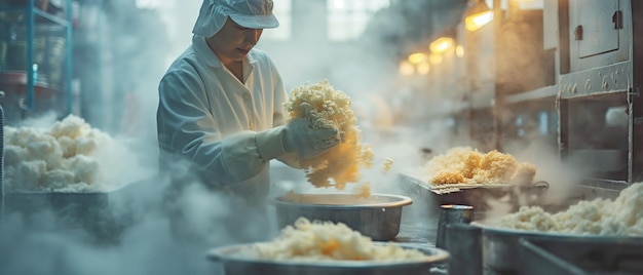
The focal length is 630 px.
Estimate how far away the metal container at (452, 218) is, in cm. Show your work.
Opposite edges: (445, 205), (445, 249)
Real size ~ 15.7 cm
Size in the image = 249 - 205 = 44 px
Depth = focal length * real size / size in the image = 630 * 15.7 / 44 = 224.8 cm
